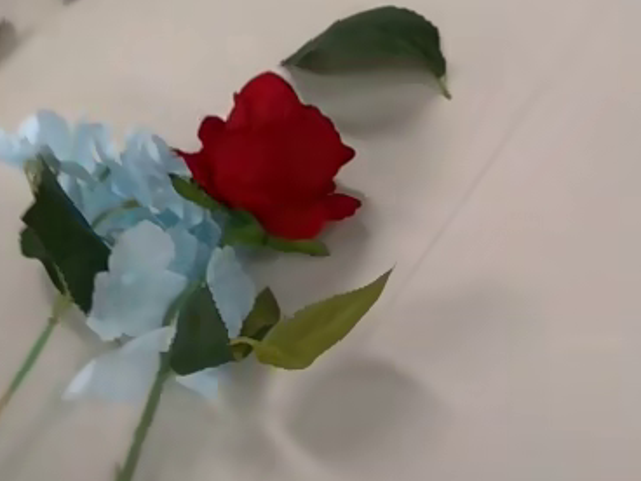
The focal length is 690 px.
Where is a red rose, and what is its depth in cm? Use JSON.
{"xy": [272, 155], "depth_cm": 31.4}
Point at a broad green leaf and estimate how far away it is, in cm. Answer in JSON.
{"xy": [303, 337], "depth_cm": 28.7}
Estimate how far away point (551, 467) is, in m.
0.268
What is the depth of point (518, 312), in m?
0.303
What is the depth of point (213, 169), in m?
0.323
